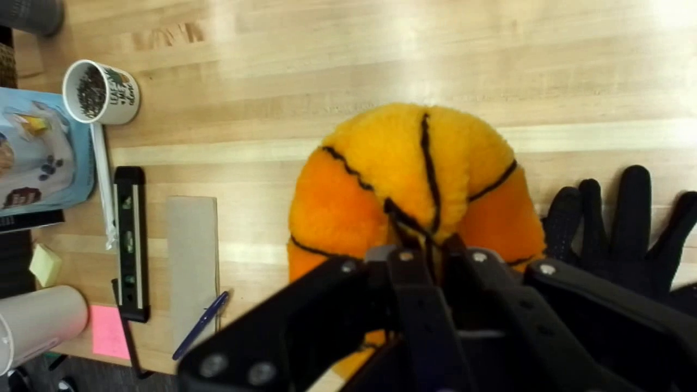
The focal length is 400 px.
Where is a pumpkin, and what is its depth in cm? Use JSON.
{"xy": [337, 203], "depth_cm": 16.8}
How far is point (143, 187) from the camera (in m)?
0.557
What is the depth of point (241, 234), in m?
0.521
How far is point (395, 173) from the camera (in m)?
0.157
